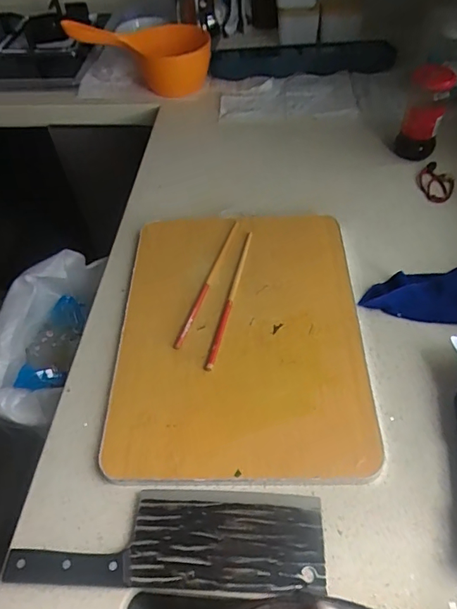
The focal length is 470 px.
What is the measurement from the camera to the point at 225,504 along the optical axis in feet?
1.553

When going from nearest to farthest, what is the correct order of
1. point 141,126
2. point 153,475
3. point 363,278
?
point 153,475 → point 363,278 → point 141,126

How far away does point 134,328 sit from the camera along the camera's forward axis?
24.11 inches

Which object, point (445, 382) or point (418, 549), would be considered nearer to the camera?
point (418, 549)

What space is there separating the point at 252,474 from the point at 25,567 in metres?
0.227

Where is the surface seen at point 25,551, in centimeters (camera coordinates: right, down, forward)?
(-19.0, 23.2, 44.3)

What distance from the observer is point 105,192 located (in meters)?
1.344

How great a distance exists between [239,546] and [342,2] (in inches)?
45.95

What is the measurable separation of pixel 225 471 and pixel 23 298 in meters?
0.447

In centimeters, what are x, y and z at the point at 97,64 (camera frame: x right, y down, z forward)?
(-29.9, -54.6, 107.5)

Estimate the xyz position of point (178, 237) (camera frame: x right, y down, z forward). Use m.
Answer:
(-0.076, -0.101, 0.711)

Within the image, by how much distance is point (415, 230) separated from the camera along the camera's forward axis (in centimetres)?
72.0

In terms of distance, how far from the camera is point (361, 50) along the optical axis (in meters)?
1.125

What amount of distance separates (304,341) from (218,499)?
0.214 metres

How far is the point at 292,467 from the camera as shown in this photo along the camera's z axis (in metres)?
0.488

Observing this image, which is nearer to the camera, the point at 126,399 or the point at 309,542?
the point at 309,542

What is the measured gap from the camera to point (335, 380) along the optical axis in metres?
0.551

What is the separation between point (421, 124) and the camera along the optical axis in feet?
2.521

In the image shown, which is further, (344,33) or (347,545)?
(344,33)

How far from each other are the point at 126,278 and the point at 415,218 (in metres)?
0.452

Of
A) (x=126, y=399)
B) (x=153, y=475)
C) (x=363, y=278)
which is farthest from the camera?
(x=363, y=278)

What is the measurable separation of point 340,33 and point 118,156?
0.613 metres

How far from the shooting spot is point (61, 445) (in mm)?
525
